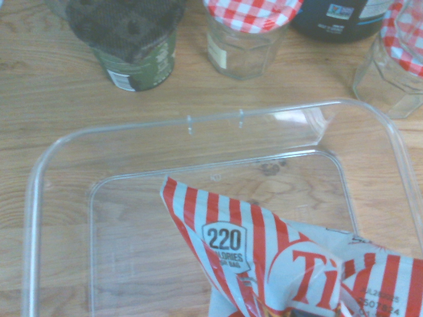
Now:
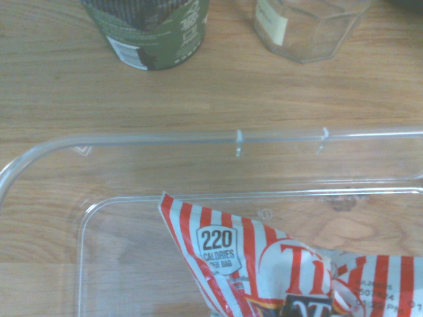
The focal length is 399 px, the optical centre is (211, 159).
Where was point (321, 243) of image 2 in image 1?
[258, 199]
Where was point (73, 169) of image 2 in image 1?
[85, 160]
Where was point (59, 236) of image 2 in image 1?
[76, 205]
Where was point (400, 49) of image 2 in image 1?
[310, 66]
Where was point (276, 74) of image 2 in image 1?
[223, 88]
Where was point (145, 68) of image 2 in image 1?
[133, 90]
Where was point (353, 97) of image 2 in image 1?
[278, 100]
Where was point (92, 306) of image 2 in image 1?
[101, 250]
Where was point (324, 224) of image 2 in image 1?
[260, 186]
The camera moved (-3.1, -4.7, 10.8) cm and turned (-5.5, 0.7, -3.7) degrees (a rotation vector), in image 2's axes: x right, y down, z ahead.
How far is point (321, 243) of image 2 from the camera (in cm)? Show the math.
In image 1: (258, 199)
Lens distortion: small
With the camera's turn undone = (258, 199) rotated by (5.5, -0.7, 3.7) degrees = (251, 163)
Disparity in y = 163 - 243 = -80 px
Pixels from centre = 163 - 159 = 4 px
Depth = (focal length * move down - pixels from centre * move ahead) / disparity = (399 * (-4.7) - 4 * 10.8) / (-80) = (-1875.3 - 43.2) / (-80) = -1918.5 / (-80) = 24.0 cm
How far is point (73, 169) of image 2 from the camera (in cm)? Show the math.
In image 1: (85, 160)
Lens distortion: small
With the camera's turn undone = (85, 160) rotated by (5.5, -0.7, 3.7) degrees = (80, 113)
Disparity in y = 113 - 169 = -56 px
Pixels from centre = 113 - 159 = -46 px
Depth = (focal length * move down - pixels from centre * move ahead) / disparity = (399 * (-4.7) - (-46) * 10.8) / (-56) = (-1875.3 - (-496.8)) / (-56) = -1378.5 / (-56) = 24.6 cm
